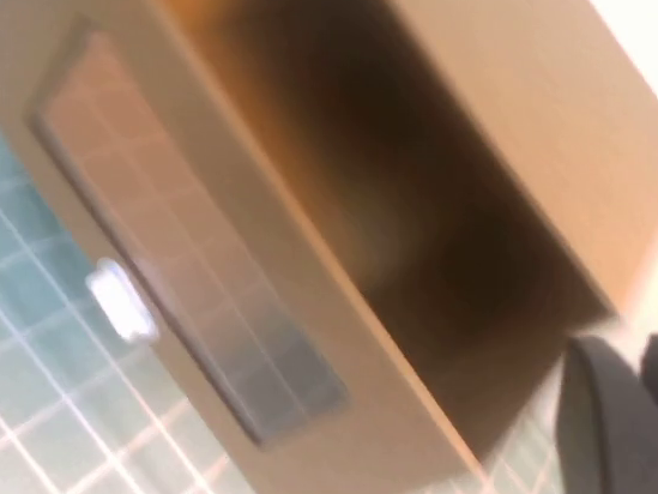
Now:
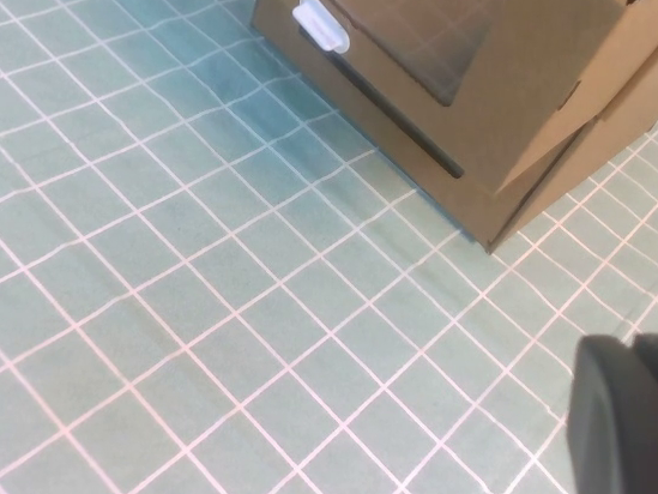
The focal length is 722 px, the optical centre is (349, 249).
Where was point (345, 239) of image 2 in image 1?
[97, 474]
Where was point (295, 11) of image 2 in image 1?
[91, 280]
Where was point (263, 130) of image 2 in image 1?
[16, 312]
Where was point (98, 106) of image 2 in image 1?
out of view
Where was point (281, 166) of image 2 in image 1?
[32, 367]
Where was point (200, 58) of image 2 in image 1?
out of view
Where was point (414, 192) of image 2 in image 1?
[188, 402]
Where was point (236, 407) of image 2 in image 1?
out of view
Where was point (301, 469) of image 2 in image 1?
out of view
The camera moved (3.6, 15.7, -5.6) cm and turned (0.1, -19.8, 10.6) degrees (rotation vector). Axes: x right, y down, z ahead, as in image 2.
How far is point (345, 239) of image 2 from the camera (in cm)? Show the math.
In image 1: (97, 474)
Lens distortion: small
With the camera's turn undone = (97, 474) rotated by (-0.1, 19.8, -10.6) degrees = (398, 483)
Parallax in y = 483 - 239 = 244 px
Pixels from centre = 483 - 249 = 234 px
Depth = (focal length · move down - pixels from centre · move ahead) / parallax = (722 · 15.7 - 234 · (-5.6)) / 244 = (11335.4 - (-1310.4)) / 244 = 12645.8 / 244 = 51.8 cm
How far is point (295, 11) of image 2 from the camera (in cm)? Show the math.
In image 1: (91, 280)
Lens distortion: small
With the camera's turn undone = (91, 280) rotated by (-0.1, 19.8, -10.6) degrees = (359, 301)
Parallax in y = 301 - 11 = 290 px
Pixels from centre = 301 - 249 = 52 px
Depth = (focal length · move down - pixels from centre · move ahead) / parallax = (722 · 15.7 - 52 · (-5.6)) / 290 = (11335.4 - (-291.2)) / 290 = 11626.6 / 290 = 40.1 cm
